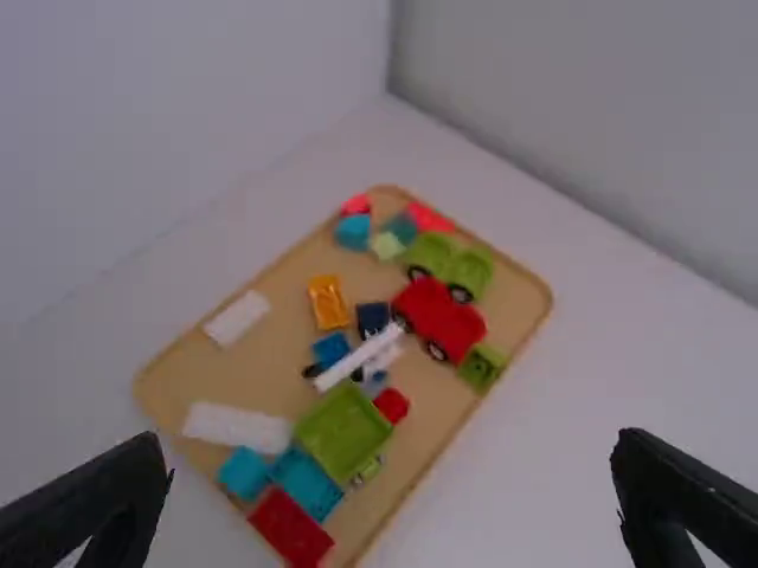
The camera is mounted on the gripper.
Input: From this vantage point, how far off is the white bar (cm)?
Output: 42.2
Input: Can you estimate how wide the orange block actually is (cm)?
Output: 3.4
Input: Depth reading at the orange block (cm)?
Output: 47.5
